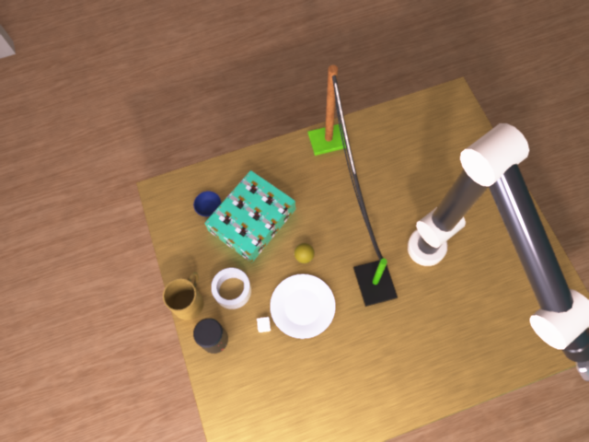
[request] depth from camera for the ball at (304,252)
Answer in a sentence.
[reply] Judging by eye, the ball at (304,252) is 4.8 ft from the camera.
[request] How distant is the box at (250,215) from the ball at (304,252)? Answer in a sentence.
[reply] As the crow flies, the ball at (304,252) to the box at (250,215) is 0.6 ft.
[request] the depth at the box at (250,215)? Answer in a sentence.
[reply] The distance from the camera to the box at (250,215) is 4.9 ft.
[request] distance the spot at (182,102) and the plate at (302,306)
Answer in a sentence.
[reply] The estimated distance from the plate at (302,306) to the spot at (182,102) is 5.2 ft.
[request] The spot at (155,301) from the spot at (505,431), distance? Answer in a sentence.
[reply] The actual distance between the spot at (155,301) and the spot at (505,431) is close to 4.9 ft.
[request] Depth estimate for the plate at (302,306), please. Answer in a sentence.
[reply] From where the picture was taken, the plate at (302,306) is about 4.8 ft away.
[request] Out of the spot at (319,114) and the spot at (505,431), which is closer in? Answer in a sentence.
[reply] When the spot at (319,114) and the spot at (505,431) are compared by distance to the camera, the closer is the spot at (505,431).
